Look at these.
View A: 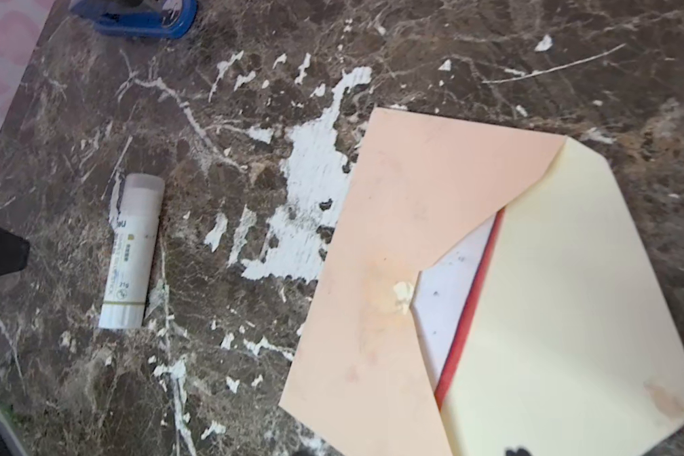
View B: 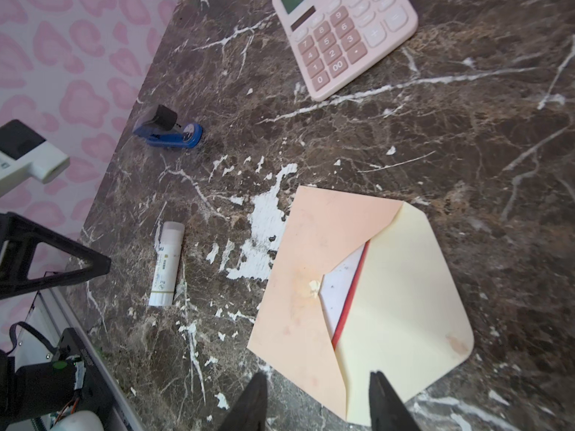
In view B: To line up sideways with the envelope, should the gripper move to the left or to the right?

right

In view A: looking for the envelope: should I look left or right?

right

